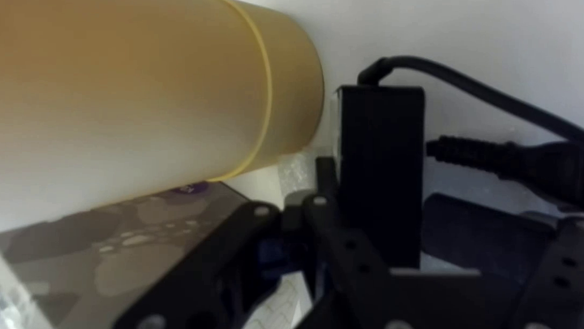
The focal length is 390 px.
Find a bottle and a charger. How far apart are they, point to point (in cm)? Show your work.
Bottle: pixel (141, 95), depth ≈ 12.2 cm
Charger: pixel (382, 159), depth ≈ 14.0 cm
Offset across the image ≈ 8.1 cm
Depth offset = 14.0 - 12.2 = 1.8 cm
Total distance = √(offset across the image² + depth offset²) = √(8.1² + 1.8²) = 8.3 cm
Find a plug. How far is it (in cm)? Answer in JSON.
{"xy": [537, 162], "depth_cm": 13.6}
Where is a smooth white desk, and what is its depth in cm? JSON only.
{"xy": [489, 9], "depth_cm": 15.8}
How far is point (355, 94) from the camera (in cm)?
14.1
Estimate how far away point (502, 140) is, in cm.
16.1
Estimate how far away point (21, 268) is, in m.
0.160
